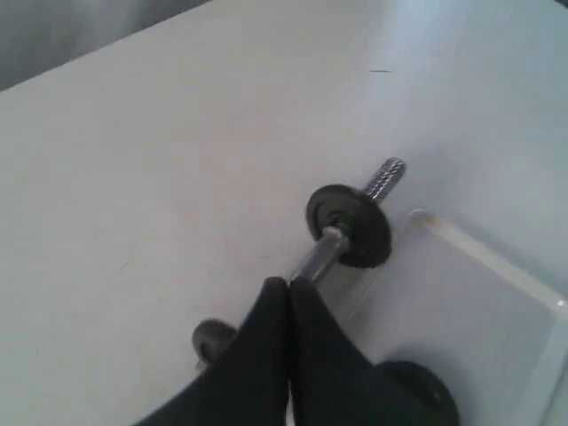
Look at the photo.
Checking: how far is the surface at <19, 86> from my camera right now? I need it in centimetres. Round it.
60 cm.
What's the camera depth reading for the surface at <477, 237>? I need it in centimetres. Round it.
47 cm.
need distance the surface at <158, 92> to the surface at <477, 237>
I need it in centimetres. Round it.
44 cm.
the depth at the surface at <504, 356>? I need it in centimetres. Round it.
40 cm.
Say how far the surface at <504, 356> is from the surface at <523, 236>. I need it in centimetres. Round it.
14 cm.
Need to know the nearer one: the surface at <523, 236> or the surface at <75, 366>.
The surface at <75, 366>.
